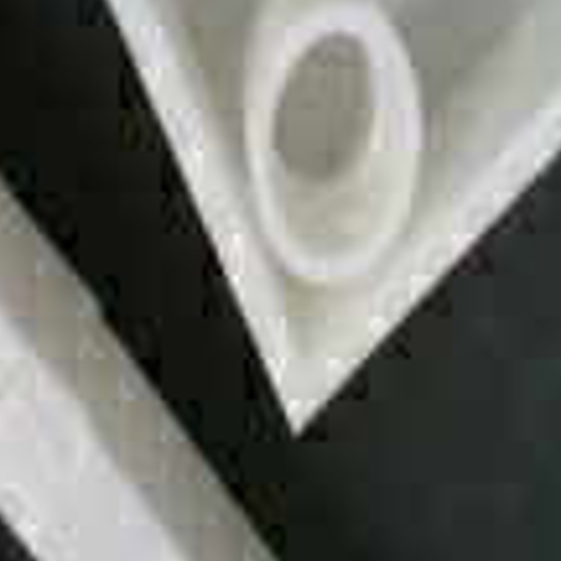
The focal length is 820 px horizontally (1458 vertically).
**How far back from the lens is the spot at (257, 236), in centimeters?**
16.2 cm

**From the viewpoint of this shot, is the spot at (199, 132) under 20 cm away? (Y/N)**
Y

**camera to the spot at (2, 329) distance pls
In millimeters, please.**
160 mm

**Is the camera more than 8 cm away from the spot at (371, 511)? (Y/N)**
Y

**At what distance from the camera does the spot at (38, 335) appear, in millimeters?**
166 mm

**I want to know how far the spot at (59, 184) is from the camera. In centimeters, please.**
18.1 cm

